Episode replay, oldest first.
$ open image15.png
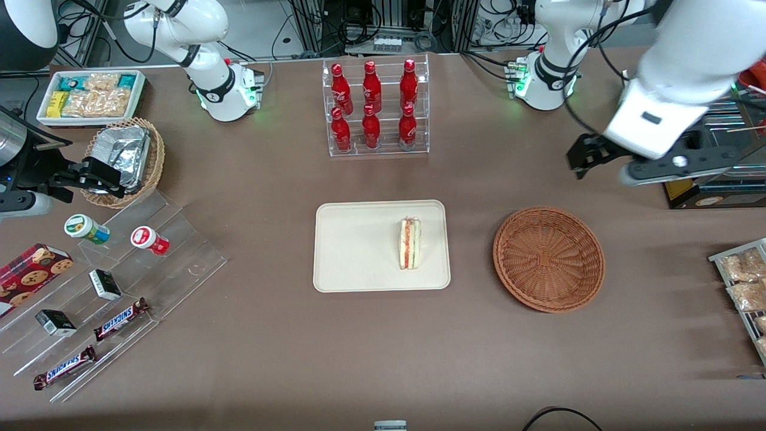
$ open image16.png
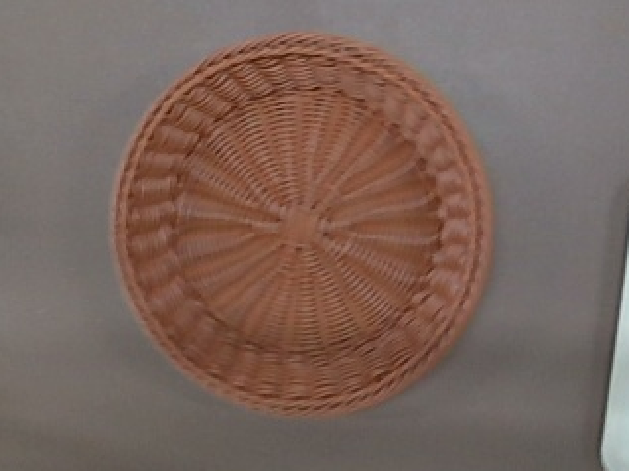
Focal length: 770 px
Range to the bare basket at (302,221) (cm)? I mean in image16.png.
62.5

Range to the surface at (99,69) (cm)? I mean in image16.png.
64.9

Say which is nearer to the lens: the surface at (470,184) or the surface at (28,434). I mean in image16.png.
surface at (470,184)

